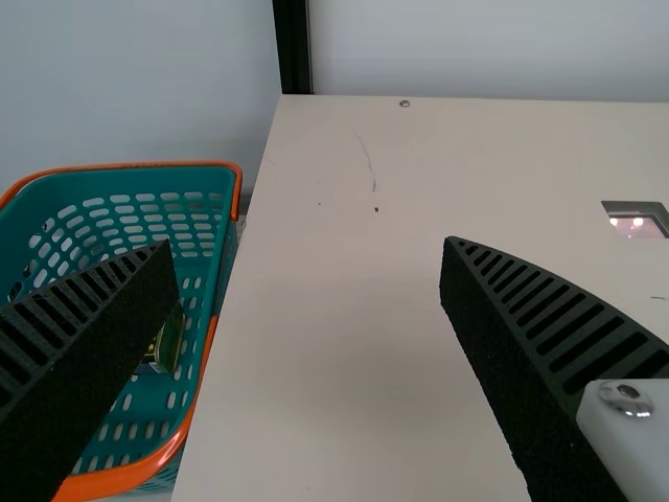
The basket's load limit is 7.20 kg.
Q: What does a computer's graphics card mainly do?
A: It processes and renders images for output to a display.
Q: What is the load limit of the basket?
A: The basket's load limit is 7.20 kg.
Q: Which object has the greater depth, pixel (435, 41) or pixel (362, 484)?
A: pixel (435, 41)
Q: Between pixel (435, 41) and the can near (167, 340), what's the distance?
A: around 0.532 m
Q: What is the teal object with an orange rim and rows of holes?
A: It is a plastic basket.
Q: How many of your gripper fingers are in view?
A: Two fingers
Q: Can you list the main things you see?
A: I see a basket, a pale tabletop, a light wall with a dark vertical post, and my two black gripper fingers.
